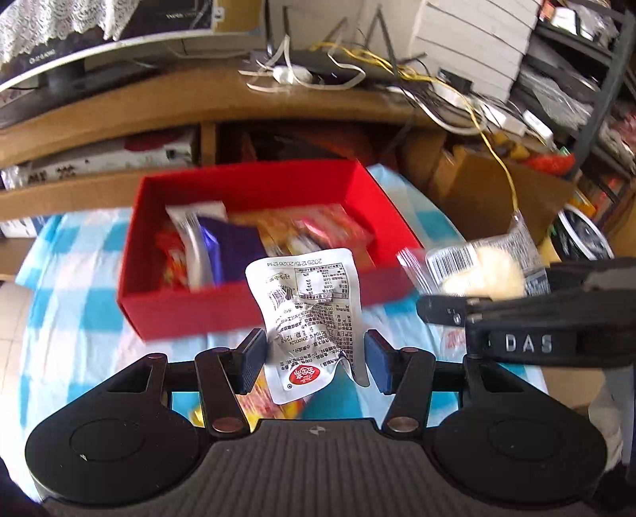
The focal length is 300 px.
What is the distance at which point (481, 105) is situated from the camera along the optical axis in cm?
56.0

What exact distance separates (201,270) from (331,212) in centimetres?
18.3

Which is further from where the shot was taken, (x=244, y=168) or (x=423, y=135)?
(x=423, y=135)

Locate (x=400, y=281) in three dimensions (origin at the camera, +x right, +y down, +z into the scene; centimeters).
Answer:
(8.2, 1.3, 28.7)

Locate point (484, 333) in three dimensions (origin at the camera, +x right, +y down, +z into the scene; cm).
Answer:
(6.8, 2.7, 10.5)

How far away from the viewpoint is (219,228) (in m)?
0.278

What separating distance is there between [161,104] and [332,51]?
1.232 feet

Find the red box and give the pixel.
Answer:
(254, 306)

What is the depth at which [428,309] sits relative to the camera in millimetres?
168

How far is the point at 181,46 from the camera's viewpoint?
527mm

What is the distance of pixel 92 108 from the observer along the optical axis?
0.305 m

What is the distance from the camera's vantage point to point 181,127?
0.383 metres

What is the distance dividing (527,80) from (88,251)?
3.826ft

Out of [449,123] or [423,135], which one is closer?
[449,123]

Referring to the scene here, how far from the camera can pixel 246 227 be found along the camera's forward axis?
1.042 feet

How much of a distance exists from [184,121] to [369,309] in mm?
310

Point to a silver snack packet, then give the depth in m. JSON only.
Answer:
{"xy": [307, 321], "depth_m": 0.148}

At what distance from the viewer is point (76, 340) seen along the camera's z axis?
0.720 ft
